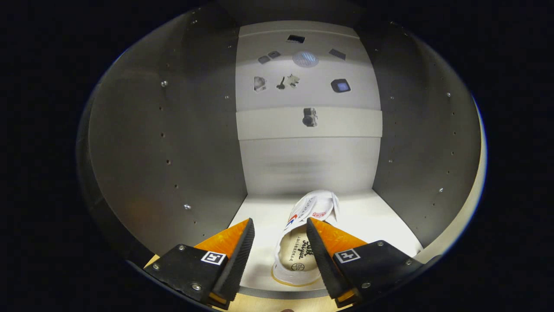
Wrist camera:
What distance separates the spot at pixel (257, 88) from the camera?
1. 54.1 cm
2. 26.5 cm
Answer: 2. 26.5 cm
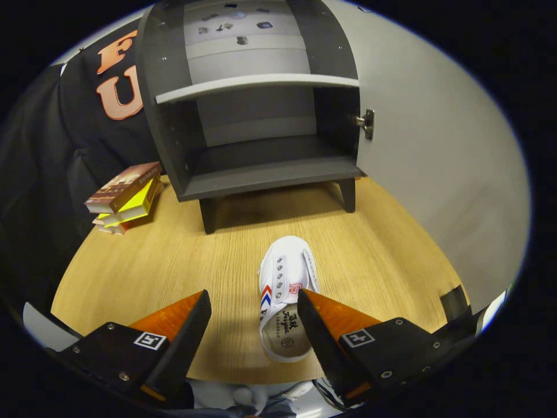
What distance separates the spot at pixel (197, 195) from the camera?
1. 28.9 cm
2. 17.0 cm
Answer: 1. 28.9 cm
